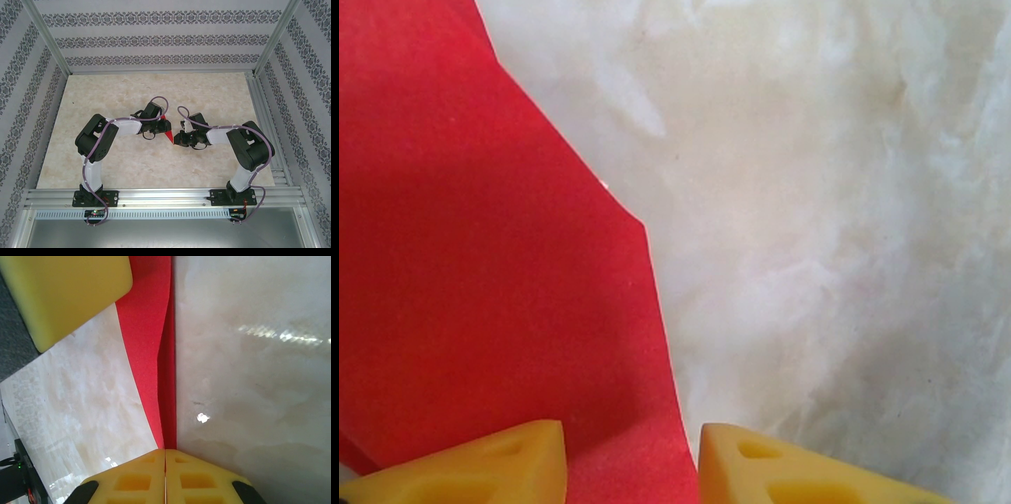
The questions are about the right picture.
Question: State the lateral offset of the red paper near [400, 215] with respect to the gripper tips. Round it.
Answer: Around 3 cm to the left.

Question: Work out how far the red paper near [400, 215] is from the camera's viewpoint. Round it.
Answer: About 8 cm from the camera.

